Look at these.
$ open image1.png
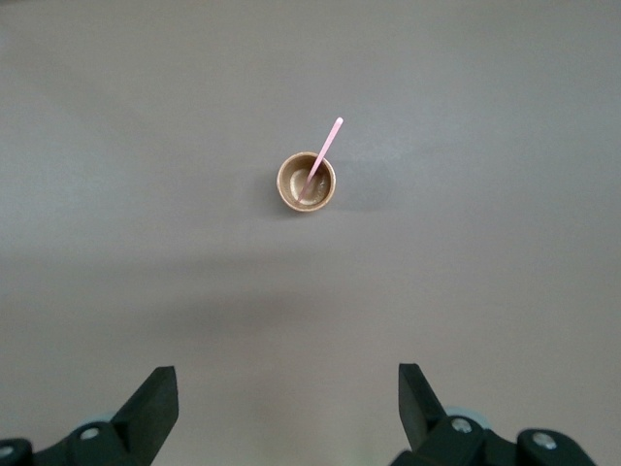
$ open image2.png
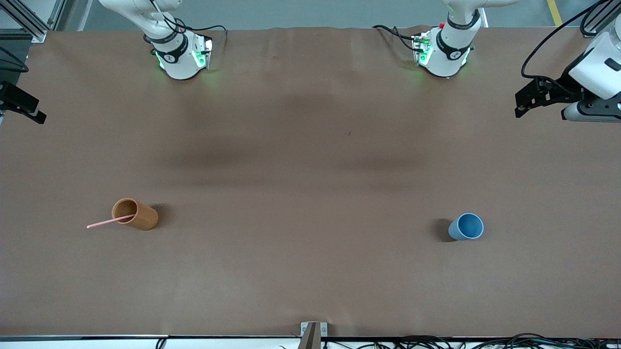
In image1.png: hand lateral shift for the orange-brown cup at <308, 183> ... Right: 0.7 centimeters
